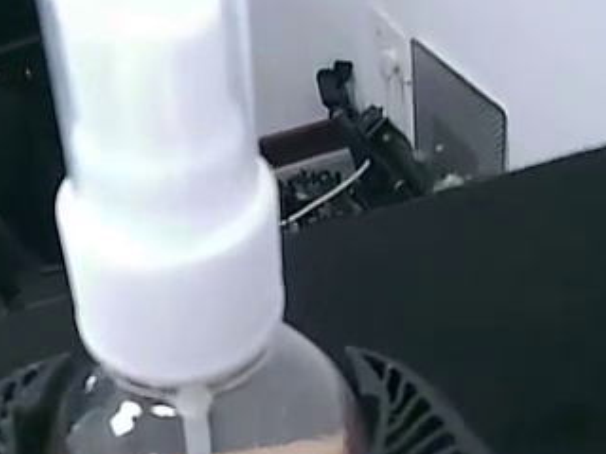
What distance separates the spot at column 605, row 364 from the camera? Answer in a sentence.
The depth of the spot at column 605, row 364 is 23.6cm.
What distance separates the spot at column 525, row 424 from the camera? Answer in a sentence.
The depth of the spot at column 525, row 424 is 22.4cm.
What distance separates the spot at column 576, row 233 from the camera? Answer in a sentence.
The depth of the spot at column 576, row 233 is 28.0cm.
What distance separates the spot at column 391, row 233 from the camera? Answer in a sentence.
The depth of the spot at column 391, row 233 is 29.5cm.
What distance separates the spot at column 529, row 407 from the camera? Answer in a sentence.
The depth of the spot at column 529, row 407 is 22.8cm.
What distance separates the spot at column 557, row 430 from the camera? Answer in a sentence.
The depth of the spot at column 557, row 430 is 22.1cm.
